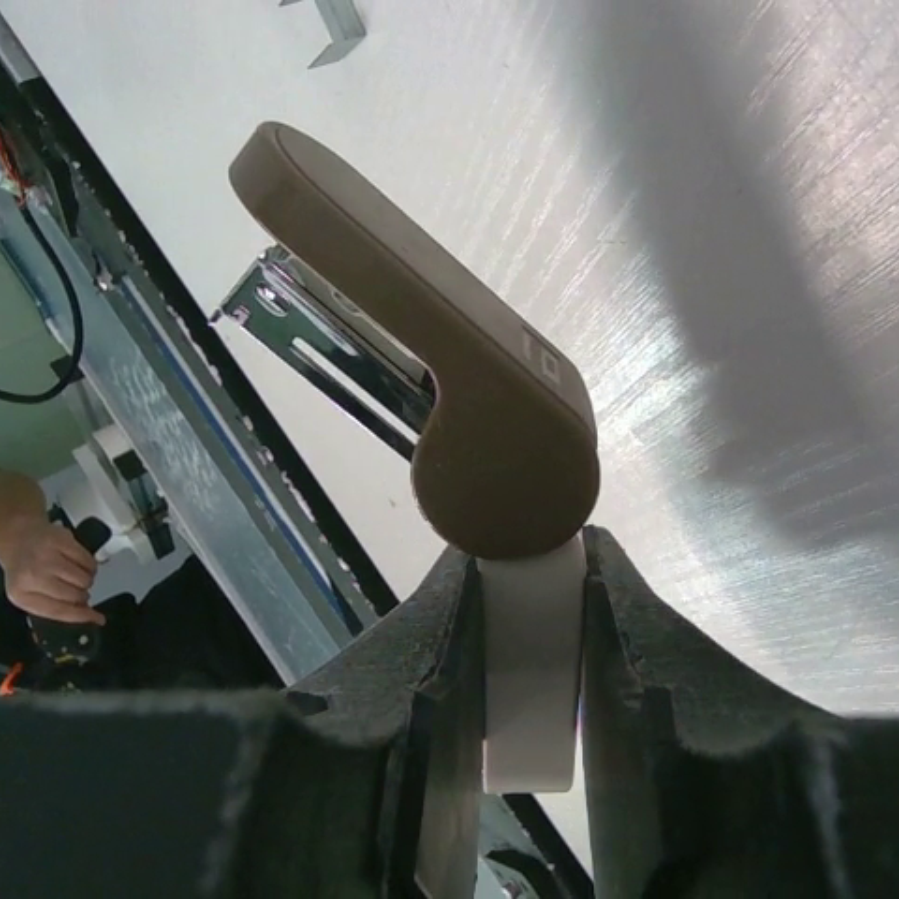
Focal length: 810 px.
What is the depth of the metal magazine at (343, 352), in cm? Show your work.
True size: about 3.1 cm
Opposite edges: (240, 279), (428, 413)
Size in pixels = sqrt((428 - 240)^2 + (413 - 279)^2) = 231 px
Depth = focal length * true size / size in pixels = 810 * 3.1 / 231 = 10.9 cm
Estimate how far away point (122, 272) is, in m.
0.429
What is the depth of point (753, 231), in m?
0.106
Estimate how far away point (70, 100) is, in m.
0.344
